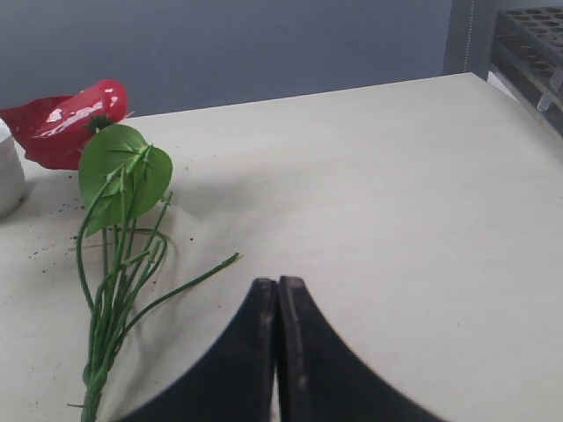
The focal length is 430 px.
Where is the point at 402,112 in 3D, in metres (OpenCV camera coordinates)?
(0.163, -0.108, 0.581)

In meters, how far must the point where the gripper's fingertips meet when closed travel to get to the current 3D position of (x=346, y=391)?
0.055

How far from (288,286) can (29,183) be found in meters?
0.524

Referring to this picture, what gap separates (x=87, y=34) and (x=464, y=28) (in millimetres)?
712

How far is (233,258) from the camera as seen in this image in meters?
0.383

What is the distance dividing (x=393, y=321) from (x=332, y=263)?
7.3 centimetres

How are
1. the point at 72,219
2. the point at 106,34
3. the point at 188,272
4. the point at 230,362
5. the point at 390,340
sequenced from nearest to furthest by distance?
the point at 230,362
the point at 390,340
the point at 188,272
the point at 72,219
the point at 106,34

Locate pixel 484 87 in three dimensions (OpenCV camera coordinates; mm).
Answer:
(287, -149, 615)

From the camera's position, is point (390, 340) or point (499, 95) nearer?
point (390, 340)

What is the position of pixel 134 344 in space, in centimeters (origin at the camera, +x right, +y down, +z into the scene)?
(-10.8, 11.1, 32.2)

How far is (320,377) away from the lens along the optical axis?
7.1cm

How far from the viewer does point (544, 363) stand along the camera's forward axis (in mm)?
276

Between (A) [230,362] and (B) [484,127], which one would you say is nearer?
(A) [230,362]

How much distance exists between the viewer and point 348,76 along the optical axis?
0.916 metres

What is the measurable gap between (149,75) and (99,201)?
1.966 ft

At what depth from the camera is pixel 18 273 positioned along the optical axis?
40.1 cm

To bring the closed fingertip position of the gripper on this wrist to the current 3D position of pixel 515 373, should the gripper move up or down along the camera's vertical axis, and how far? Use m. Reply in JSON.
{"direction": "down", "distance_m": 0.080}

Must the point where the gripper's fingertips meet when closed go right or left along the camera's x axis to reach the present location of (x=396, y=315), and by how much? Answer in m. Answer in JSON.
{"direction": "right", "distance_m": 0.084}

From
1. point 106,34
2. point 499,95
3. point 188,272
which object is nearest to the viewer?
point 188,272

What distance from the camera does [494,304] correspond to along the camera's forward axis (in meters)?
0.316

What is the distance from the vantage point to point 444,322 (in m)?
0.307

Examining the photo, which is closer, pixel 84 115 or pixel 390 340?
pixel 390 340

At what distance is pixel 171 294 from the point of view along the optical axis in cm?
35.5

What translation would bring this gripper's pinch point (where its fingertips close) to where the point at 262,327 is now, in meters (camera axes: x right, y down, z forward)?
(-0.003, -0.005, -0.032)

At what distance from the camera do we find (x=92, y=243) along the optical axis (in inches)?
16.76

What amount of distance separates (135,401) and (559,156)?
0.456m

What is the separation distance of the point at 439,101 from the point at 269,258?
0.359 m
